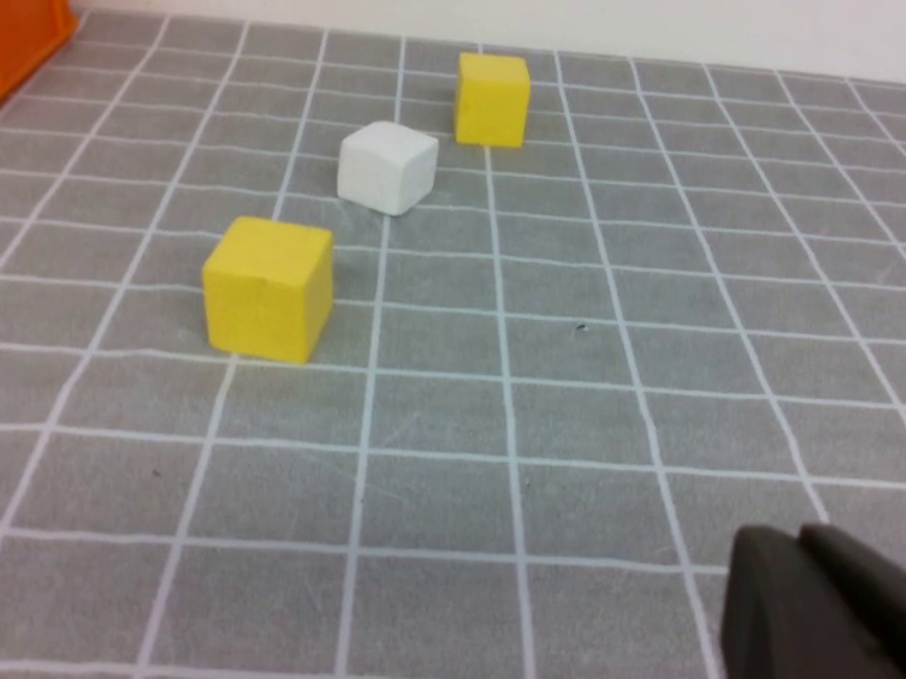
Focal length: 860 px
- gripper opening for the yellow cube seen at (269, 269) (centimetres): 4.8
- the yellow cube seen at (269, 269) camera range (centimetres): 28.4
